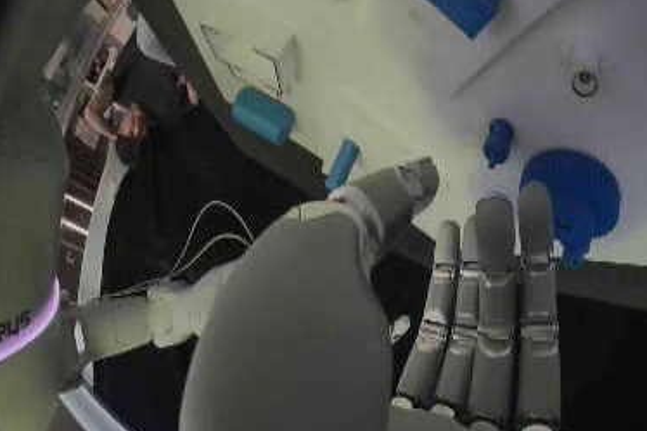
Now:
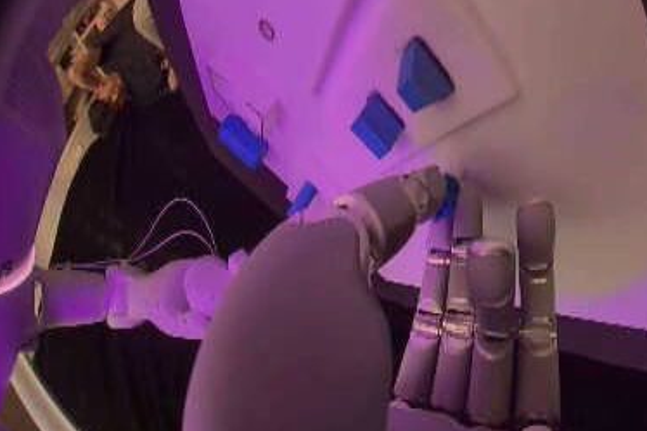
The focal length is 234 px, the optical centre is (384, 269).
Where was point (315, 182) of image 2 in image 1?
[356, 139]
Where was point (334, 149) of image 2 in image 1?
[378, 79]
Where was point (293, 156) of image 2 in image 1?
[322, 114]
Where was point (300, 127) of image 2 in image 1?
[326, 64]
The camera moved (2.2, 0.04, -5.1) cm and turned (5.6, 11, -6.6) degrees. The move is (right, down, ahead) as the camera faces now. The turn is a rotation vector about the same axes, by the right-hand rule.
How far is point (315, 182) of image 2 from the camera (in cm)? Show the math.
Same point in image 1: (356, 139)
Lens distortion: too large to triangulate
Depth: about 24.4 cm
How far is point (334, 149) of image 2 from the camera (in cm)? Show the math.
Same point in image 1: (378, 79)
Lens distortion: too large to triangulate
Depth: about 17.2 cm
